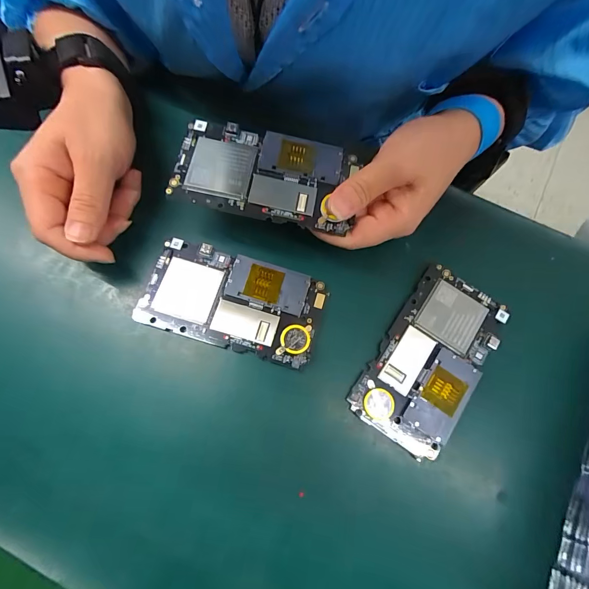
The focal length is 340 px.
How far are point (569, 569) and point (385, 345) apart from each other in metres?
0.162

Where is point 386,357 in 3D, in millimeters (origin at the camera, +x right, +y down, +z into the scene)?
(64, 43, 232)

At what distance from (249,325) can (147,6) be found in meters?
0.206

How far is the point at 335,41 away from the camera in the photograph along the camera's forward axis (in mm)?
200

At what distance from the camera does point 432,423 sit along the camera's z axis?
0.220 m

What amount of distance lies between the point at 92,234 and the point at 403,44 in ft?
0.726

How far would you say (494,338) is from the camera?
0.780ft

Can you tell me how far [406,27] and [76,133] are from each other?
7.98 inches

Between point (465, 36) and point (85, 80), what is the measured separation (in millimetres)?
238

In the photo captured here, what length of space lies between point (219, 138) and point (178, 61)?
0.075 metres

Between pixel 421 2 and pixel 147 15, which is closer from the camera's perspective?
pixel 421 2

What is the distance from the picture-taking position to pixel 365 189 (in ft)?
0.701

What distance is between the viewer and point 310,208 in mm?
227

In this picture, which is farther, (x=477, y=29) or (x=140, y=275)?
(x=140, y=275)

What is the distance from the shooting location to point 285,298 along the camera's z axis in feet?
0.786

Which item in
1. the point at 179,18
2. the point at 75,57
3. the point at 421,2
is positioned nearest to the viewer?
the point at 421,2

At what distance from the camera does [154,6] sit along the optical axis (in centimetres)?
20.1

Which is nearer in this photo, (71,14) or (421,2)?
(421,2)

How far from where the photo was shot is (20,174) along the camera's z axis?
20.0cm

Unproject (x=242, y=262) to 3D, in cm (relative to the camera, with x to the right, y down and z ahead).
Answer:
(-3.8, -2.3, 24.5)

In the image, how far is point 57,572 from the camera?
18.4 cm

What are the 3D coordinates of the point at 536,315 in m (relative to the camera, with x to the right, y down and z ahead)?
(0.195, 0.017, 0.270)

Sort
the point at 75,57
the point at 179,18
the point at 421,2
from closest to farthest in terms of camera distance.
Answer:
the point at 421,2 → the point at 179,18 → the point at 75,57
